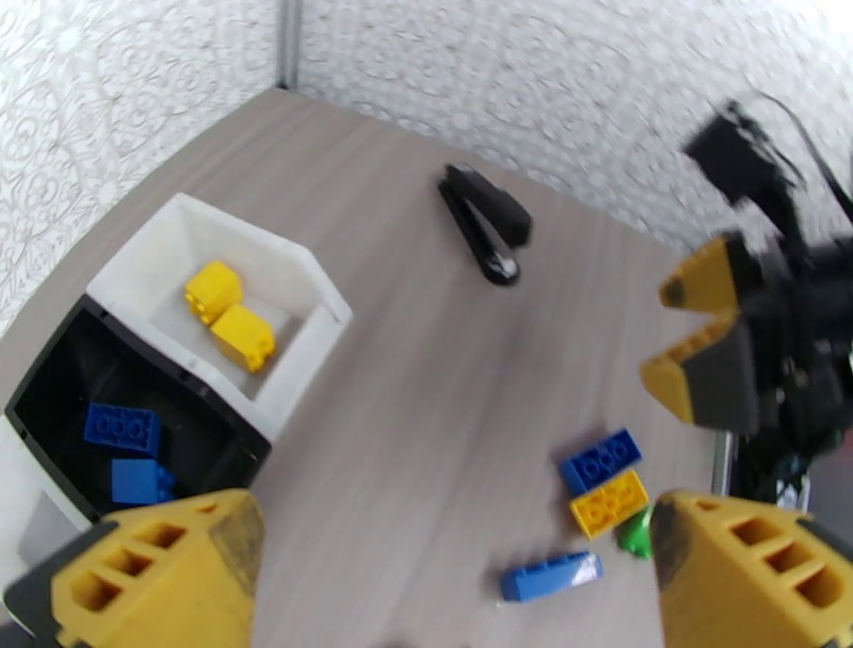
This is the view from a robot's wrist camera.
Input: If the robot finishes with the yellow cube brick at [244, 338] and moves on to the green lego at [634, 538], is its sideways motion in the image to the left or right?
Output: right
Input: If the yellow cube brick at [244, 338] were turned to face toward the yellow lego at [606, 507], which way would it face in the image, left or right?
Output: right
Input: Which way should the camera turn, left or right, for the blue lego at [569, 570] to still be visible after whatever is at the centre of the current view has left the frame?
Output: right
